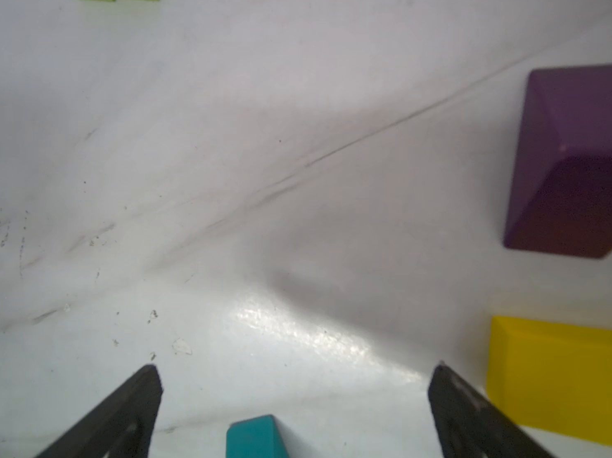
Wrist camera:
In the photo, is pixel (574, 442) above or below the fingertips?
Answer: In the photo, pixel (574, 442) is below the fingertips.
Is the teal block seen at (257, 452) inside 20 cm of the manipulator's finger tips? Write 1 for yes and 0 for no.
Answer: 1
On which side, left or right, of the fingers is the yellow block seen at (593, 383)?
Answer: Right, that's it.
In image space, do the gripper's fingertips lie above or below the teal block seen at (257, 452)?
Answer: The gripper's fingertips appear above the teal block seen at (257, 452) in the image.
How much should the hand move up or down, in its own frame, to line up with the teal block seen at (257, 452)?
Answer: Move the gripper 6.4 cm down.
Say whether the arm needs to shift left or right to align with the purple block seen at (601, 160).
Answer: Confirmed: right.
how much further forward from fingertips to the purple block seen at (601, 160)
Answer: Estimated 0.5 cm.
